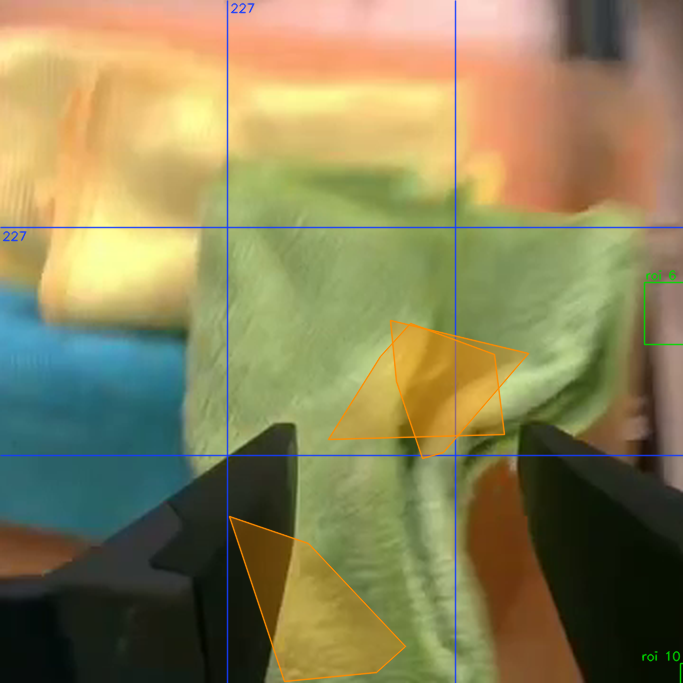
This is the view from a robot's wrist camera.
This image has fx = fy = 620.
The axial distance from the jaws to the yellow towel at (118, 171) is 99 mm.
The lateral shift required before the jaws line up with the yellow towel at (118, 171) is 84 mm left.
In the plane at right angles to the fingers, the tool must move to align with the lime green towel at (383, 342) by 4 mm left and 3 mm up.
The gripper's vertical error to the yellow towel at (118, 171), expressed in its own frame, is 39 mm up.
